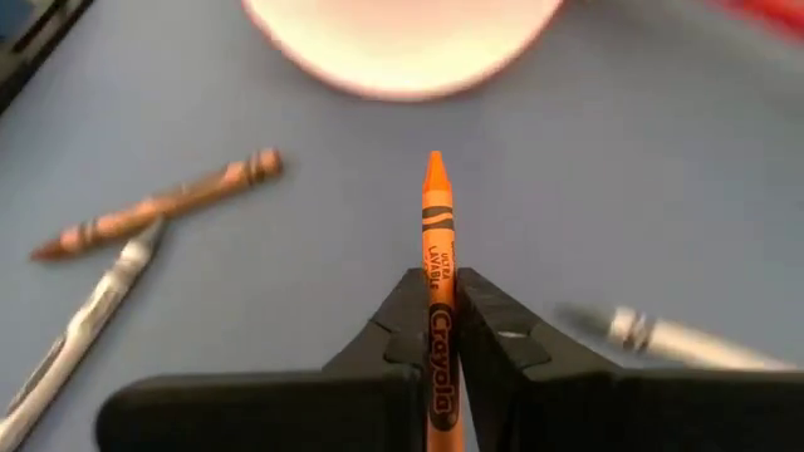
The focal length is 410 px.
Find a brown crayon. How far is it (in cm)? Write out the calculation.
Location: (165, 200)
Edge pixels: (31, 259), (283, 158)
Span in pixels = √((283 - 31)² + (259 - 158)²) = 271 px
True span ≈ 9.4 cm
Depth = focal length × true span / span in pixels = 410 × 9.4 / 271 = 14.2 cm
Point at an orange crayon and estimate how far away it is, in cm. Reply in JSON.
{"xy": [435, 206], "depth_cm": 11.0}
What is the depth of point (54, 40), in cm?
19.5
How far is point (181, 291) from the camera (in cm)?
14.1
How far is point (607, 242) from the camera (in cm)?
14.6
